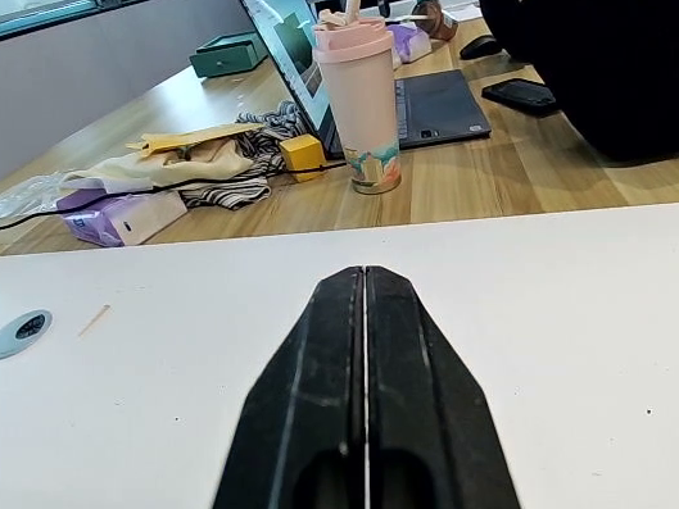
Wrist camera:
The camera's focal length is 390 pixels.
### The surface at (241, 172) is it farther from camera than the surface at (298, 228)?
Yep

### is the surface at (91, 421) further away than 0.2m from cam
Yep

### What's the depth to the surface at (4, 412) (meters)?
0.314

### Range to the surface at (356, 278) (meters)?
0.085

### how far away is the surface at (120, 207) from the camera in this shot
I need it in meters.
0.488

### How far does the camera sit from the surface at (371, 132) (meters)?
0.444

